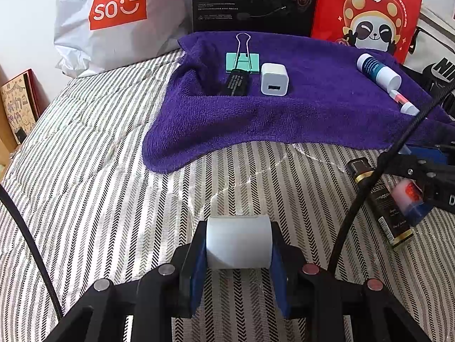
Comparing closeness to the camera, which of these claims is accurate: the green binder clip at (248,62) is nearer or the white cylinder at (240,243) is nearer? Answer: the white cylinder is nearer
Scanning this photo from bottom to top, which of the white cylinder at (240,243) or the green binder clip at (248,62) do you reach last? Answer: the green binder clip
